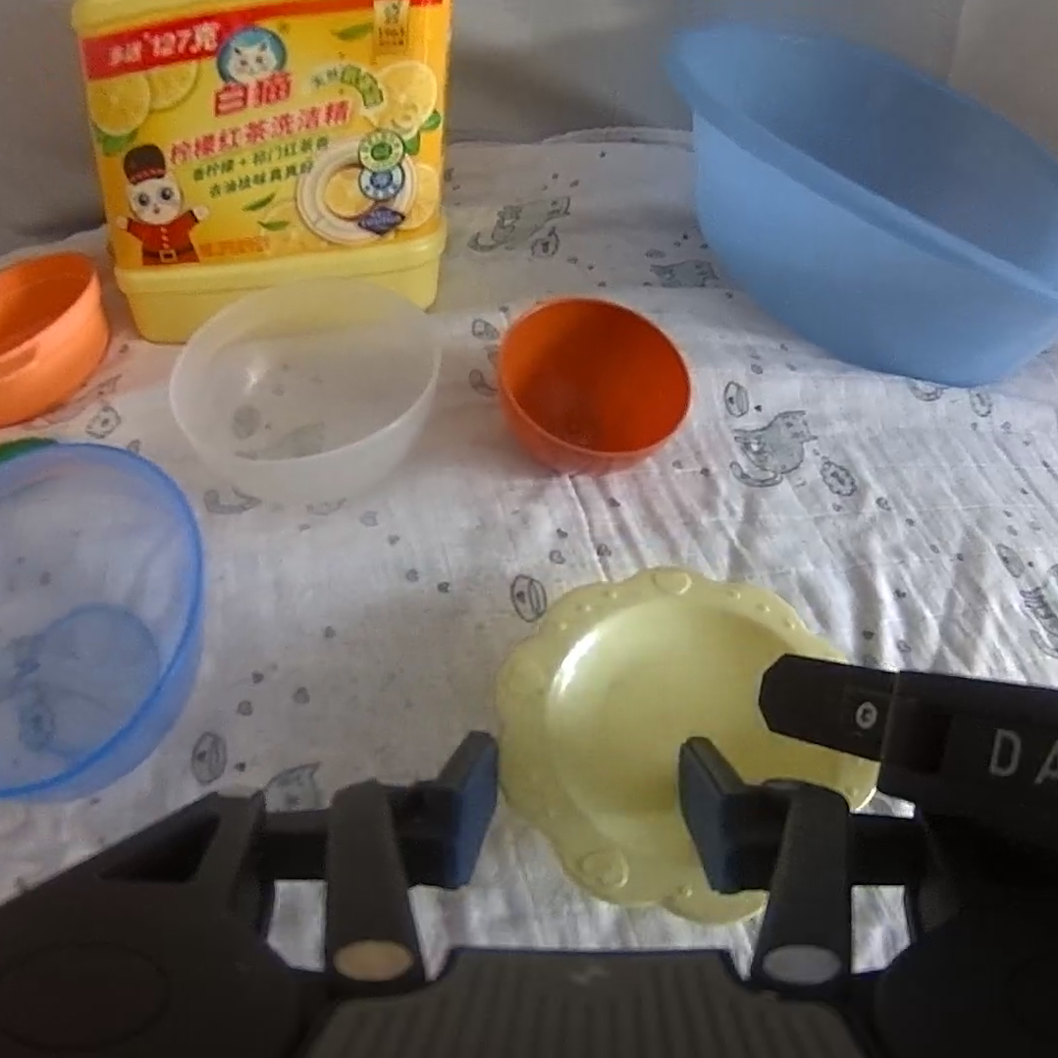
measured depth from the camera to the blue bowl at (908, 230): 9 in
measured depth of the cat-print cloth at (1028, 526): 11 in
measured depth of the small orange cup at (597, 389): 10 in
